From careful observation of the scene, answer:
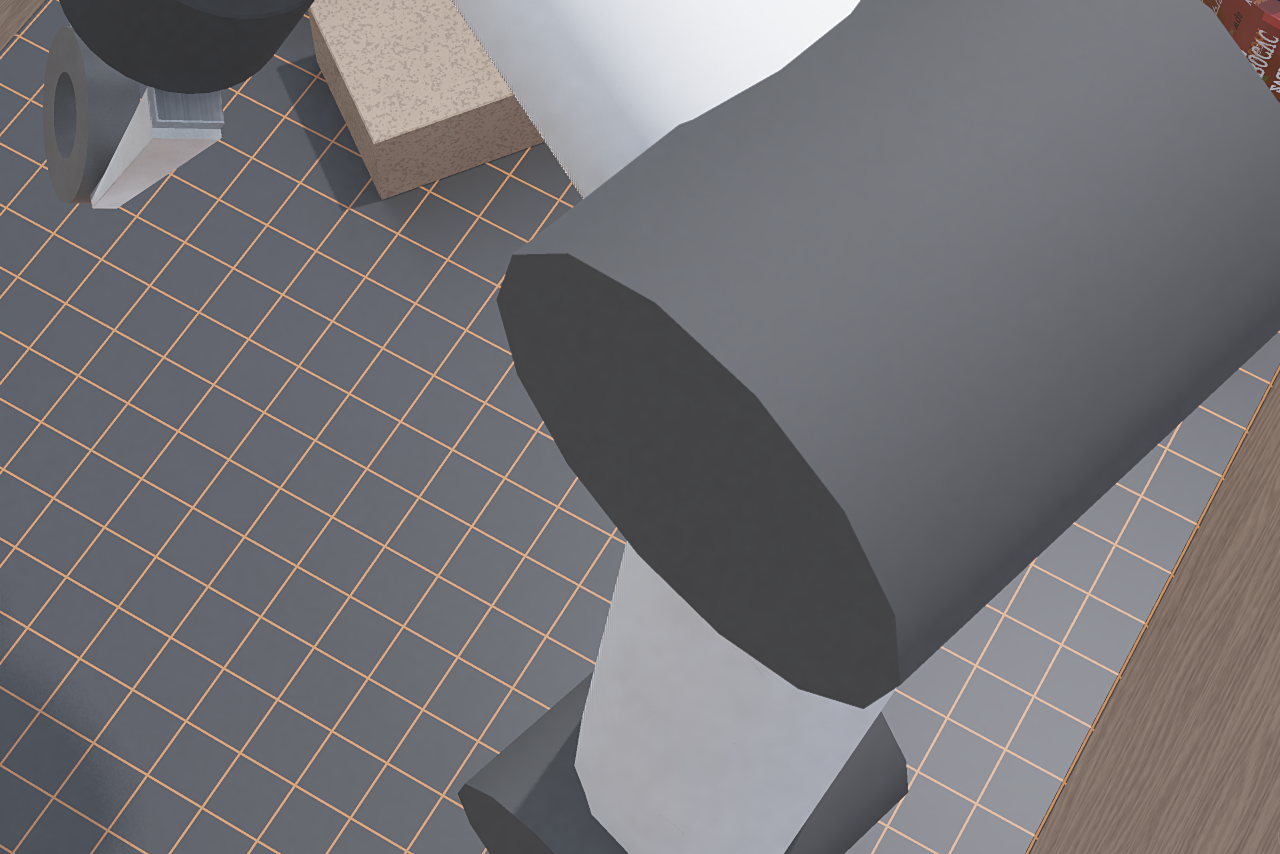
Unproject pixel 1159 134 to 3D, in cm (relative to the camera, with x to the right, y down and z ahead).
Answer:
(9.4, -5.3, 41.8)

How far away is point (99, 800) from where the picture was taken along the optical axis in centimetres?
99.3

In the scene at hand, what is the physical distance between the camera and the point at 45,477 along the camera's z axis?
1062 millimetres

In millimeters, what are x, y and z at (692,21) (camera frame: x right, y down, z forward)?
(10, -79, 451)

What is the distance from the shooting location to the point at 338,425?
1.078m

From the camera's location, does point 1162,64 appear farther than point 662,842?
No

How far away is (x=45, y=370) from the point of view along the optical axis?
108.8 centimetres

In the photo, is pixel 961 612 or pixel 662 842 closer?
pixel 961 612

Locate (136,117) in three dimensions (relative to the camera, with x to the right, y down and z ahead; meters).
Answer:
(-0.168, -0.103, 0.766)

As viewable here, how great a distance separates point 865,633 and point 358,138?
2.491 feet

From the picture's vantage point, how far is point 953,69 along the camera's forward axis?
16.42 inches

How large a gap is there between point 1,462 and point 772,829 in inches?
19.81

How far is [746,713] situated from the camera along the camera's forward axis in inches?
23.03

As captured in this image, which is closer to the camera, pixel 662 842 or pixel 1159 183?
pixel 1159 183

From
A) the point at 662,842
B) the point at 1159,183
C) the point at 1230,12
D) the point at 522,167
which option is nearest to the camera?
the point at 1159,183

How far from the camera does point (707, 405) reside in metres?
0.405

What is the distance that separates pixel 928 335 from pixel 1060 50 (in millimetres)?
63

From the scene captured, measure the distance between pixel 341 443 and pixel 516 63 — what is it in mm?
600

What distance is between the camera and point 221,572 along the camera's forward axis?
1043mm

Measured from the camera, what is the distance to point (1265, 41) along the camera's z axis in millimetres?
1057

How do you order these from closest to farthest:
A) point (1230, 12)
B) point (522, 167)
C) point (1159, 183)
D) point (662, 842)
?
point (1159, 183) < point (662, 842) < point (1230, 12) < point (522, 167)

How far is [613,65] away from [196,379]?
0.662 m

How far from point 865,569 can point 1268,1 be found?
72.3 centimetres
